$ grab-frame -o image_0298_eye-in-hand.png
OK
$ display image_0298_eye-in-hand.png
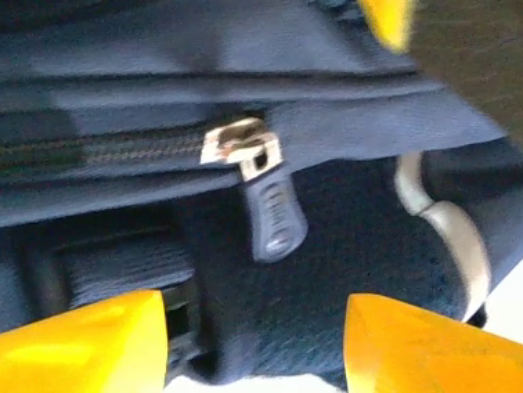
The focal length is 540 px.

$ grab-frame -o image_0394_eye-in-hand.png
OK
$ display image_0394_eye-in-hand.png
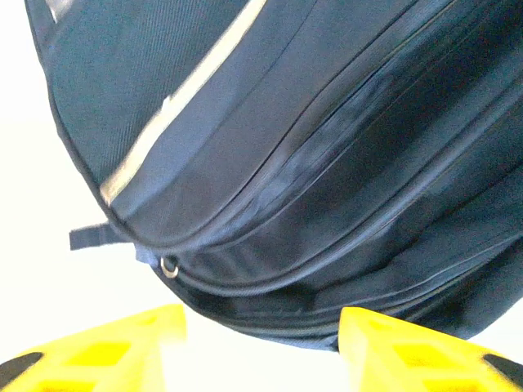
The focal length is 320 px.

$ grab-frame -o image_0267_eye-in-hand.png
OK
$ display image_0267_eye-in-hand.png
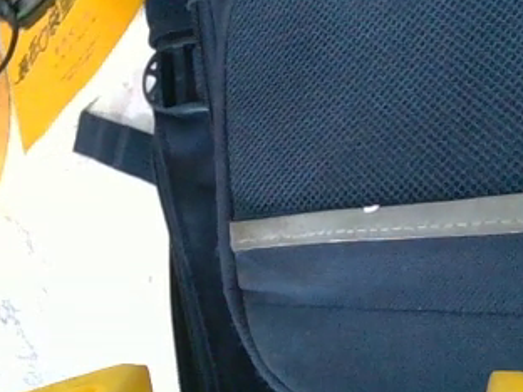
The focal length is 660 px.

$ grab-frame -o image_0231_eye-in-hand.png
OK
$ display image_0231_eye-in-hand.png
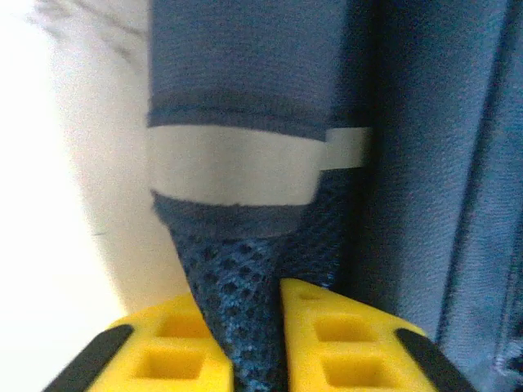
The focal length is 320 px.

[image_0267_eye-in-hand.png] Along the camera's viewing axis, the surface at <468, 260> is sixteen centimetres out.
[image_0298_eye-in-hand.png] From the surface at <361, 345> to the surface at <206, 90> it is six centimetres.
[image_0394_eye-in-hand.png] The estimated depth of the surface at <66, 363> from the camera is six centimetres.
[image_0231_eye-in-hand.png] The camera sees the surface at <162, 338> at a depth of six centimetres.
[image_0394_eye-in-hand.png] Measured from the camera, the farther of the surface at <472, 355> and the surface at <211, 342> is the surface at <211, 342>.
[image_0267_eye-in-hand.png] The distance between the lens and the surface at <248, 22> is twenty-two centimetres.
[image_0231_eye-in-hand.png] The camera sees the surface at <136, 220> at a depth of seven centimetres.
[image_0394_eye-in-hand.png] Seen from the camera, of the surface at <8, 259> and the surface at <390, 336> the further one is the surface at <8, 259>.
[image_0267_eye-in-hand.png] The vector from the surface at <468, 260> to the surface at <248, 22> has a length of eleven centimetres.
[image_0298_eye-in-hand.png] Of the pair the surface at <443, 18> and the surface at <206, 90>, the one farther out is the surface at <206, 90>.
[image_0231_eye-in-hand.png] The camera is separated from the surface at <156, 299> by eight centimetres.
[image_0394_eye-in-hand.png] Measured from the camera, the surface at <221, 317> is eighteen centimetres away.
